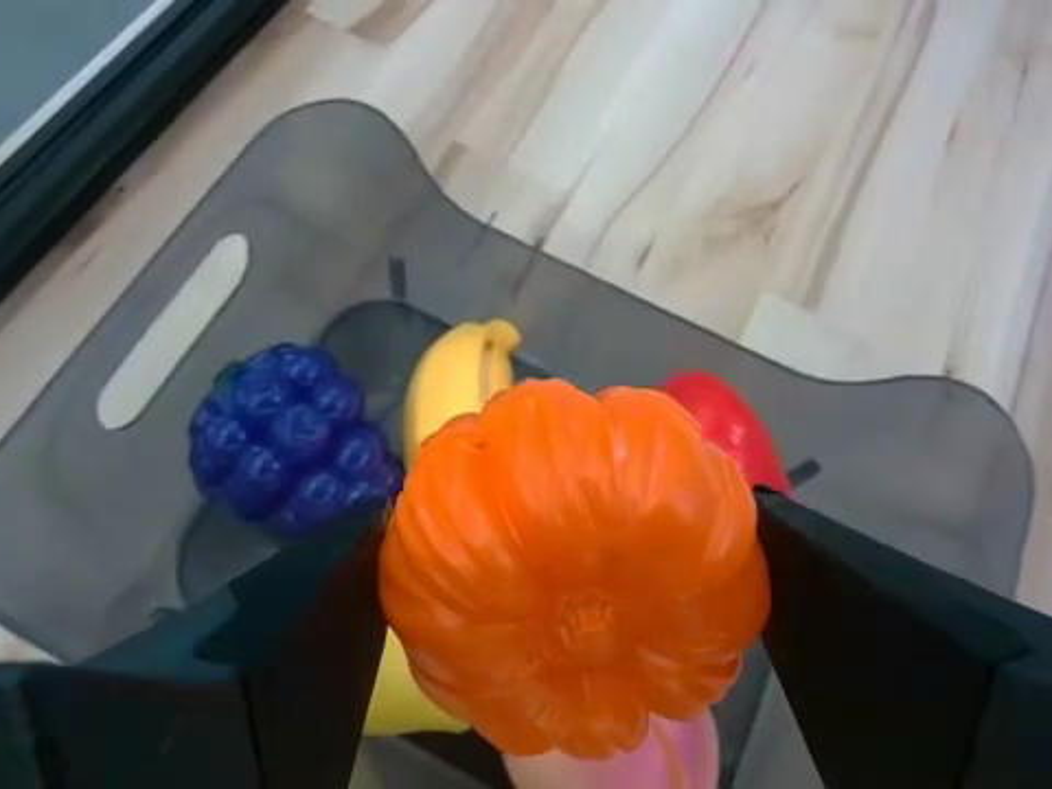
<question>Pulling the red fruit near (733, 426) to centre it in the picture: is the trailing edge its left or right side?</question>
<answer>right</answer>
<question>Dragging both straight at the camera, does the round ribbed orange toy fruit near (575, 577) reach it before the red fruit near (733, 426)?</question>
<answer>yes</answer>
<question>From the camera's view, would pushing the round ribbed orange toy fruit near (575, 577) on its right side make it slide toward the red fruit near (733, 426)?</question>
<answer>no</answer>
